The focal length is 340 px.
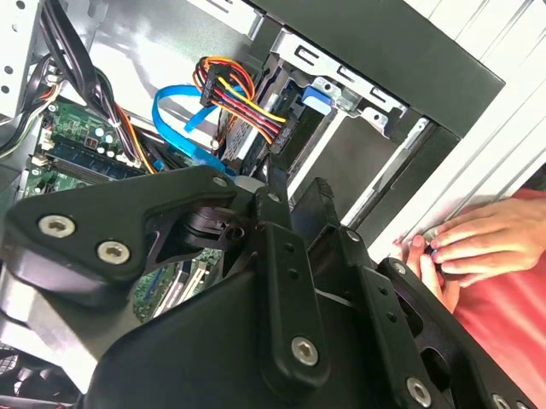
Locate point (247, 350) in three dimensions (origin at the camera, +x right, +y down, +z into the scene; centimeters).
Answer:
(-0.5, 3.0, 6.8)

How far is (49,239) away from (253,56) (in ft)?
0.42

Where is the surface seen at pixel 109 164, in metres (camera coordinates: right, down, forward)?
(-0.157, -0.037, 0.326)

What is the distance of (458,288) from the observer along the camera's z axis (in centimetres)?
48.2

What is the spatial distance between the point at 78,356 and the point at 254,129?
16.2 centimetres

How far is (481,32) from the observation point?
0.34 metres

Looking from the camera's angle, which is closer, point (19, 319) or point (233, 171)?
point (19, 319)

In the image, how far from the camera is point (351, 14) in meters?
0.15

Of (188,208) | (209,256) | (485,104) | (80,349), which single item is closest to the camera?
(80,349)

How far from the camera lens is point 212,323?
0.229ft

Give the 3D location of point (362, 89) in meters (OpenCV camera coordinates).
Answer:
(0.048, -0.059, 0.178)

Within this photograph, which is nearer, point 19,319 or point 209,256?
point 19,319

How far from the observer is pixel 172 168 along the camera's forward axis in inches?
11.62

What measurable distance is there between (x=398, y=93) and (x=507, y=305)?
452mm

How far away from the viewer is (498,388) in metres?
0.08

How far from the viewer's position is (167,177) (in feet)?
0.33

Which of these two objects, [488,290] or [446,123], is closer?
[446,123]

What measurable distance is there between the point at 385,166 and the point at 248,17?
115 mm

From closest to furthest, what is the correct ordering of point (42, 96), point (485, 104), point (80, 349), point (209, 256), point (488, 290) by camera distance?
point (80, 349), point (485, 104), point (42, 96), point (209, 256), point (488, 290)

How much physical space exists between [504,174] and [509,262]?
115mm

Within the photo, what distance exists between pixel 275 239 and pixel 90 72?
183 millimetres

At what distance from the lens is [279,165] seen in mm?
149

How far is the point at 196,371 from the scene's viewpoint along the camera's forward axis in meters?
0.06
